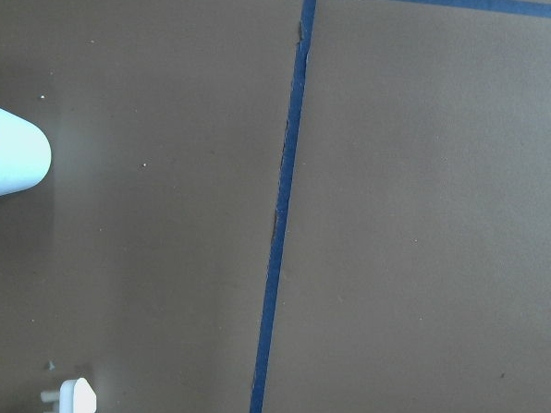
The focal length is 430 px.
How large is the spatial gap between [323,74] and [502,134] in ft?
0.481

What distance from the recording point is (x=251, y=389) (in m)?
0.353

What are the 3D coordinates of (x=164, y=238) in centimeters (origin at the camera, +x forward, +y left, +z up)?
(34.8, 9.1, -2.6)

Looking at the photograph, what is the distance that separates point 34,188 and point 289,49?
23.6cm

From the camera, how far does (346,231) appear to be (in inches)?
13.48

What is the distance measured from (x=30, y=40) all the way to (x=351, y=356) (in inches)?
14.40

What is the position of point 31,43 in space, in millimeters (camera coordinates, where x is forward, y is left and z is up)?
(343, 197, 132)

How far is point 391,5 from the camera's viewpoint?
330mm

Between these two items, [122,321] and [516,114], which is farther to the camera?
[122,321]

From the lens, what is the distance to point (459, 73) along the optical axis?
0.331m

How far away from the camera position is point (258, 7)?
334 millimetres

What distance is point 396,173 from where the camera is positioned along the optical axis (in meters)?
0.338

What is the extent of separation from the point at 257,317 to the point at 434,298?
143 mm

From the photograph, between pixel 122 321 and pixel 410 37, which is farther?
pixel 122 321

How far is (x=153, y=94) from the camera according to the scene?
342 millimetres

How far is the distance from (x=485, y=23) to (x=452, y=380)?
282mm

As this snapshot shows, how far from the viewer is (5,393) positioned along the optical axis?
36.1 centimetres

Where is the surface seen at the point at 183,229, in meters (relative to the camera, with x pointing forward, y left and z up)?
(0.347, 0.075, -0.019)

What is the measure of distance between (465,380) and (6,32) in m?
0.467

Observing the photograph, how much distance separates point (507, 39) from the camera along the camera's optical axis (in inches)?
12.93
